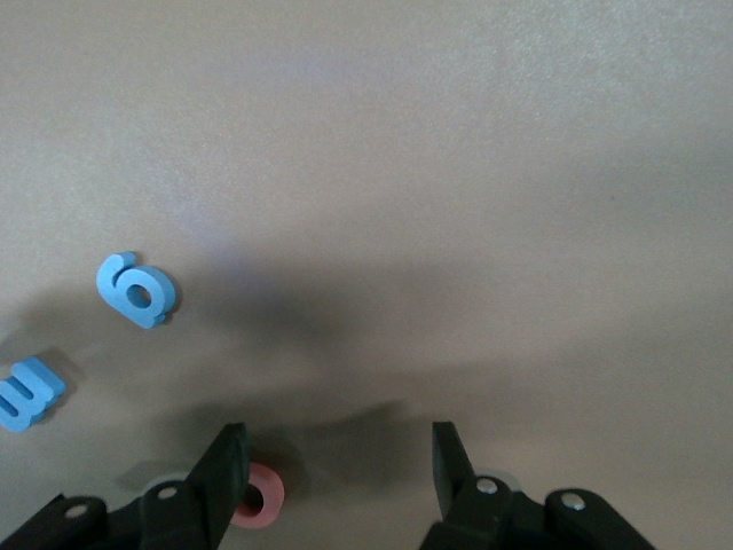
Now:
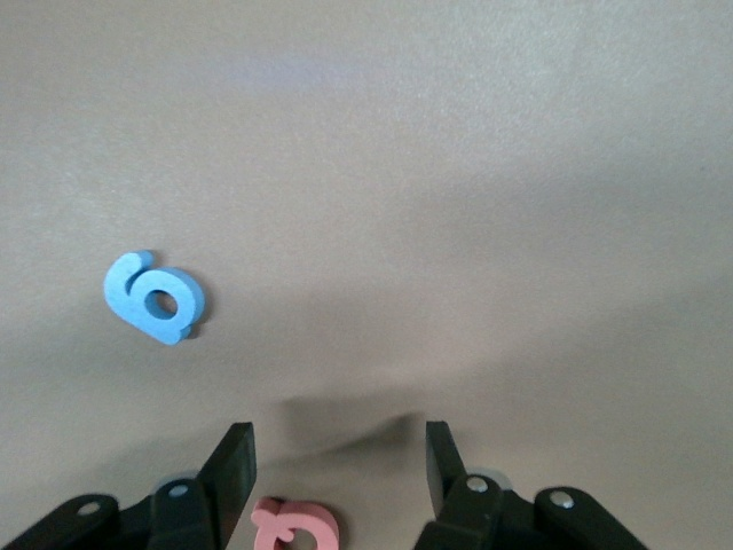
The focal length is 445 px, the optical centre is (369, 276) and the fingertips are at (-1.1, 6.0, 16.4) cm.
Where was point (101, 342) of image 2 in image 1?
[95, 323]
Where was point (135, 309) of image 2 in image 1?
[120, 299]
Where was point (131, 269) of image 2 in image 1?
[116, 268]
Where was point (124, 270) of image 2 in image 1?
[111, 268]
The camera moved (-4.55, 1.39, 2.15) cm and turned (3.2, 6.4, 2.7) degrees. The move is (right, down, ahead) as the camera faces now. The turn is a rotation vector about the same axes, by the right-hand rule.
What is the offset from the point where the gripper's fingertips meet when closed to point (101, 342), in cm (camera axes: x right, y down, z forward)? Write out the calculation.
Same point in image 1: (95, 323)
Lens distortion: small
Corrected for the turn = (95, 323) rotated by (-3.2, -6.4, -2.7) degrees = (22, 369)
Shift in x = 22 - 101 = -79 px
Pixels from centre = 22 - 369 = -347 px
Depth = (focal length × move right - pixels from centre × move ahead) / shift = (445 × (-4.55) - (-347) × 2.15) / (-79) = (-2024.75 - (-746.05)) / (-79) = -1278.7 / (-79) = 16.2 cm
Right of the camera = (x - centre x) × depth / focal length = (101 - 369) × 16.2 / 445 = -9.8 cm
Down from the camera = (y - centre y) × depth / focal length = (342 - 276) × 16.2 / 445 = 2.4 cm
From the fingertips = (right, down, depth) - fingertips = (-9.8, 2.4, 16.2) - (-1.1, 6.0, 16.4) = (-8.7, -3.6, -0.2) cm
Between the fingers? no
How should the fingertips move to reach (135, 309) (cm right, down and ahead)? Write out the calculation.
Same point in image 1: (120, 299)
Lens distortion: small
Corrected for the turn = (120, 299) rotated by (-3.2, -6.4, -2.7) degrees = (51, 341)
Shift in x = 51 - 135 = -84 px
Pixels from centre = 51 - 369 = -318 px
Depth = (focal length × move right - pixels from centre × move ahead) / shift = (445 × (-4.55) - (-318) × 2.15) / (-84) = (-2024.75 - (-683.7)) / (-84) = -1341.05 / (-84) = 16.0 cm
Right of the camera = (x - centre x) × depth / focal length = (135 - 369) × 16.0 / 445 = -8.4 cm
Down from the camera = (y - centre y) × depth / focal length = (309 - 276) × 16.0 / 445 = 1.2 cm
From the fingertips = (right, down, depth) - fingertips = (-8.4, 1.2, 16.0) - (-1.1, 6.0, 16.4) = (-7.3, -4.8, -0.4) cm
Between the fingers? no
